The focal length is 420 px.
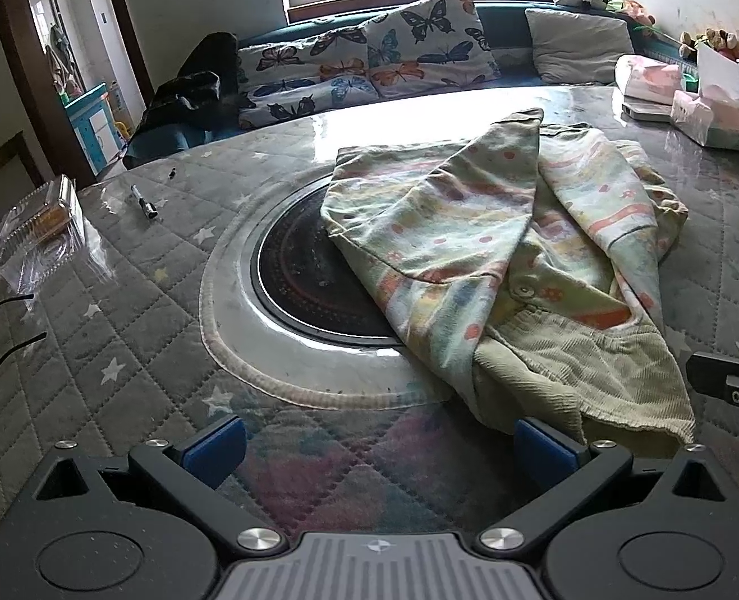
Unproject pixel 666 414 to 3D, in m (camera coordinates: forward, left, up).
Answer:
(0.147, -0.132, -0.050)

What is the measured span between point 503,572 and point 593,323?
19.6cm

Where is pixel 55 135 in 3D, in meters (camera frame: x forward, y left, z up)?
(1.868, 1.927, 1.031)

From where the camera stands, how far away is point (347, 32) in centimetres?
158.7

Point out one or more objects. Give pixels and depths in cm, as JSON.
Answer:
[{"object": "garment", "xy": [496, 261], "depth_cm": 23.1}, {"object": "table", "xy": [115, 351], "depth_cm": 27.9}, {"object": "dark round inset", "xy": [300, 284], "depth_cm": 30.3}]

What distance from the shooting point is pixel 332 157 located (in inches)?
17.90

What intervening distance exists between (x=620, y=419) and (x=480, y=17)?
209.2cm

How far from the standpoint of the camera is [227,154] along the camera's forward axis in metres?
0.529

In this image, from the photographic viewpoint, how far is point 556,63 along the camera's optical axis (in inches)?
63.90

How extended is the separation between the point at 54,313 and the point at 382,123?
45.0cm

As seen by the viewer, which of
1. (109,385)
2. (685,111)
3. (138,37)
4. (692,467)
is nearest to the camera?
(692,467)

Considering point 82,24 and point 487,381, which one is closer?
point 487,381

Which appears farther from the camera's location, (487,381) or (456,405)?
(456,405)

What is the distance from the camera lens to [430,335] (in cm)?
21.6

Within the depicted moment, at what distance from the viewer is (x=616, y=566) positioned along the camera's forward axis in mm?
45

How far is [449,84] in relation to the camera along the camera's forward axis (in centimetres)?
164.2

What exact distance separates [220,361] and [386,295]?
115 mm

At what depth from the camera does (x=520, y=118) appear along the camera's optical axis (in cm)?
36.4
